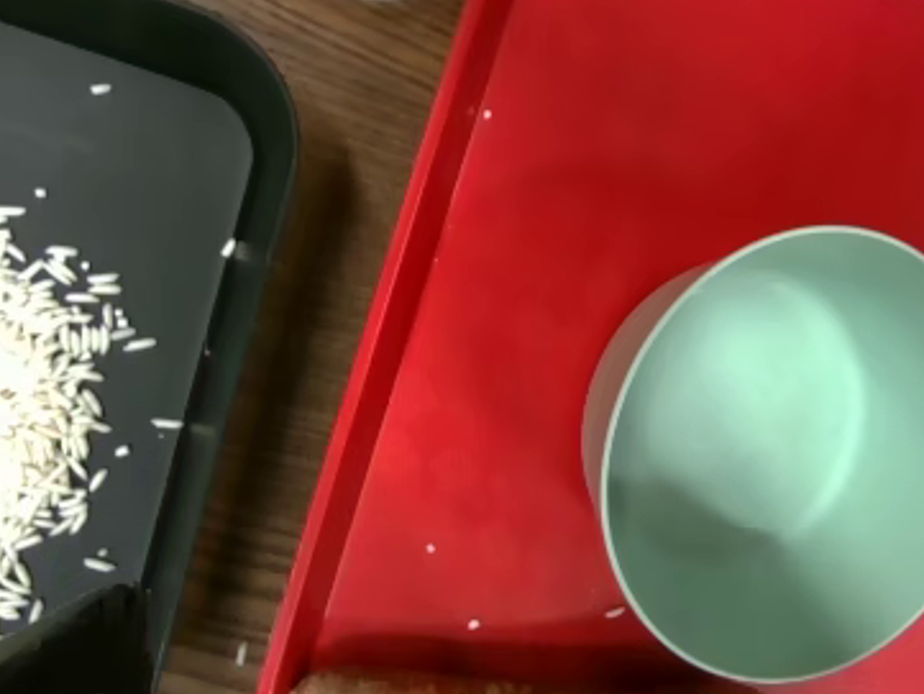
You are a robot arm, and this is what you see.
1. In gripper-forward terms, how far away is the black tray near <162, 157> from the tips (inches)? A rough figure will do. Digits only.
5
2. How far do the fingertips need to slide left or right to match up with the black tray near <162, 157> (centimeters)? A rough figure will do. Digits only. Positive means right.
-9
